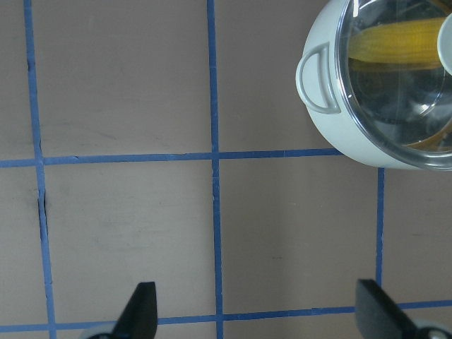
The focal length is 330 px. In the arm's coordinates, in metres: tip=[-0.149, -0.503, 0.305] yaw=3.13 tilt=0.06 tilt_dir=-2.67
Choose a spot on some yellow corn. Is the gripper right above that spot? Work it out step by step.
Yellow corn: at (407, 42)
Where the gripper would land: (225, 194)
Gap right in the image ≈ 0.202 m
Gap up in the image ≈ 0.185 m
Image right, in the arm's axes = (cos(yaw), sin(yaw)) = (cos(3.13), sin(3.13)) = (-1.000, 0.012)
Image up, in the arm's axes = (-sin(yaw), cos(yaw)) = (-0.012, -1.000)
Move = gap right · image right + gap up · image up = 0.202 · (-1.000, 0.012) + 0.185 · (-0.012, -1.000) = (-0.204, -0.183) m
New position = tip + move = (-0.149, -0.503) + (-0.204, -0.183) = (-0.353, -0.686) m
Distance to move = √((-0.204)² + (-0.183)²) = 0.274 m
Lined up (within 0.02 m)? 0.274 ≥ 0.02, so no
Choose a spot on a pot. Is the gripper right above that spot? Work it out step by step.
Pot: at (374, 70)
Where the gripper would land: (225, 194)
Gap right in the image ≈ 0.185 m
Gap up in the image ≈ 0.162 m
Image right, in the arm's axes = (cos(yaw), sin(yaw)) = (cos(3.13), sin(3.13)) = (-1.000, 0.012)
Image up, in the arm's axes = (-sin(yaw), cos(yaw)) = (-0.012, -1.000)
Move = gap right · image right + gap up · image up = 0.185 · (-1.000, 0.012) + 0.162 · (-0.012, -1.000) = (-0.187, -0.160) m
New position = tip + move = (-0.149, -0.503) + (-0.187, -0.160) = (-0.336, -0.663) m
Distance to move = √((-0.187)² + (-0.160)²) = 0.246 m
Lined up (within 0.02 m)? 0.246 ≥ 0.02, so no
